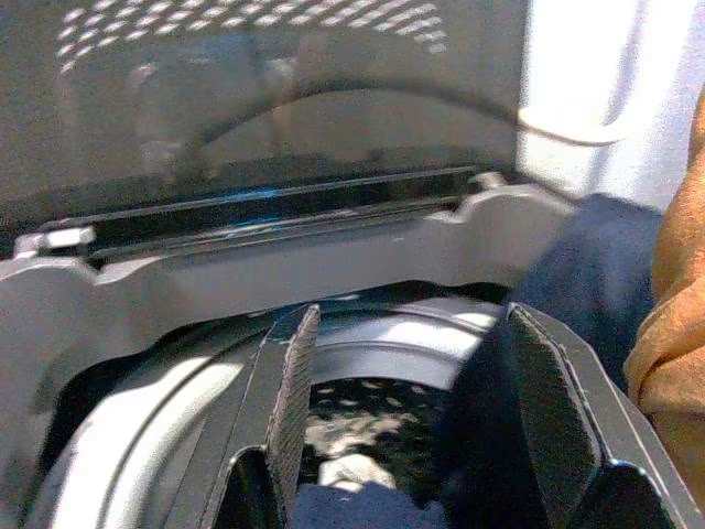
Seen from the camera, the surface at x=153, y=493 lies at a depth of 0.328 m.
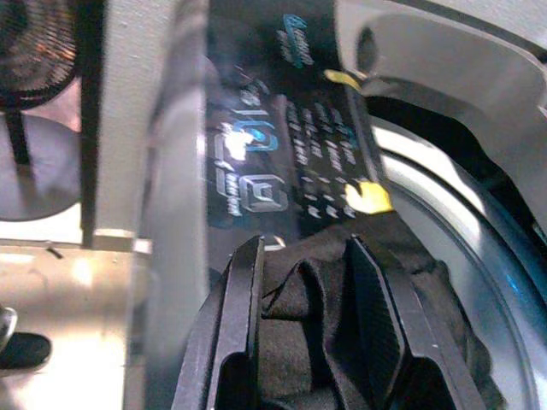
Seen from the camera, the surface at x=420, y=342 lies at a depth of 0.068 m.
